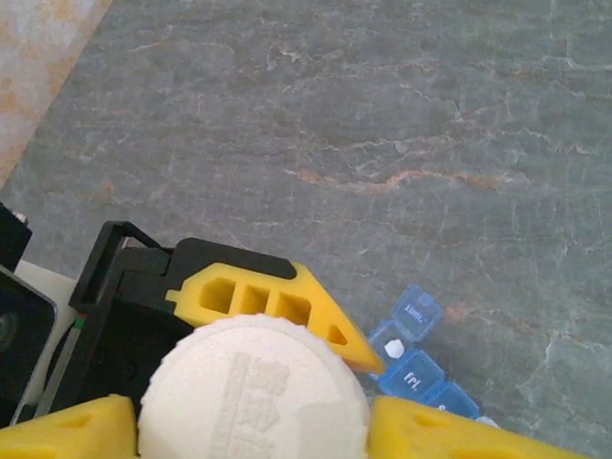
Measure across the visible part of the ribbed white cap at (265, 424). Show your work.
Actual span ≈ 4.1 cm
Edges: (138, 424), (369, 424)
Span in the image = 369 - 138 = 231 px
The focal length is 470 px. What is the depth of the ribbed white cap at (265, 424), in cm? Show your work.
Depth = focal length × actual span / span in the image = 470 × 4.1 / 231 = 8.3 cm
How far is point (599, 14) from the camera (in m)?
0.330
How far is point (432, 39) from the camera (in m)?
0.384
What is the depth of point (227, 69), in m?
0.478
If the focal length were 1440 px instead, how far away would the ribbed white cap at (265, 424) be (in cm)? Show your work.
Depth = focal length × actual span / span in the image = 1440 × 4.1 / 231 = 25.6 cm
